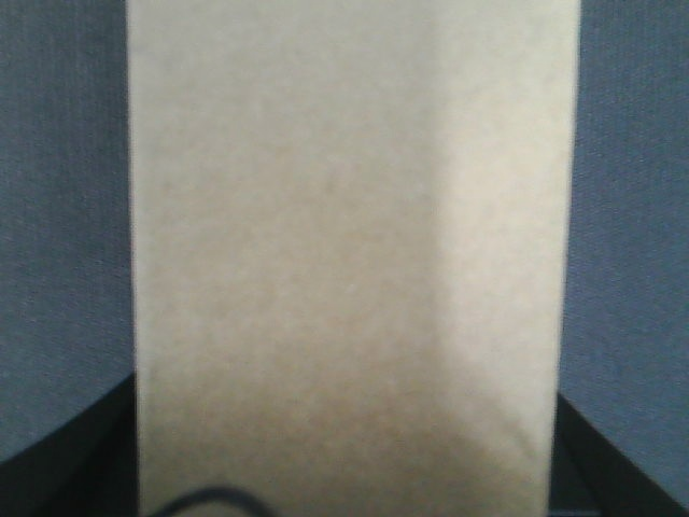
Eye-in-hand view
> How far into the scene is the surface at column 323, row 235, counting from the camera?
69 mm
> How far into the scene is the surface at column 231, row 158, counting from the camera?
69 mm
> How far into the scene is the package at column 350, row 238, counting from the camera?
69 mm
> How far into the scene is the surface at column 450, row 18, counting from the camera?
67 mm
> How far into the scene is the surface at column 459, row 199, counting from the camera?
68 mm
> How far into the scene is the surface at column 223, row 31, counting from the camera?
68 mm
